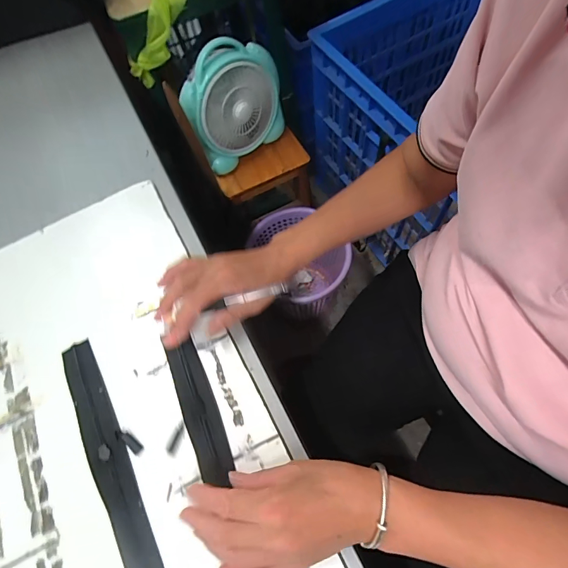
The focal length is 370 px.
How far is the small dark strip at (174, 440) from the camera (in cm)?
35.2
